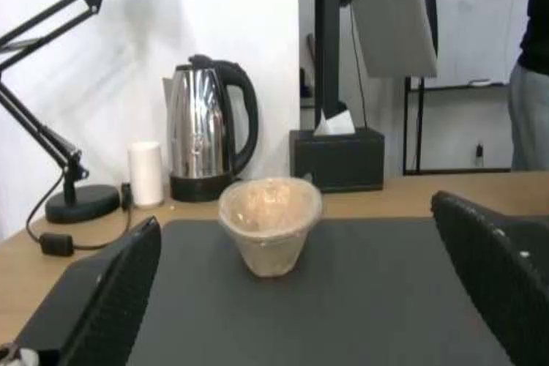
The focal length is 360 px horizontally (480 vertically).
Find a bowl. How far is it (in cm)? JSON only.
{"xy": [269, 216], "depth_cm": 57.7}
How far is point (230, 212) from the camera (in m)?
0.514
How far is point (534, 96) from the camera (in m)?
1.163
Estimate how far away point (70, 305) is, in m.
0.084
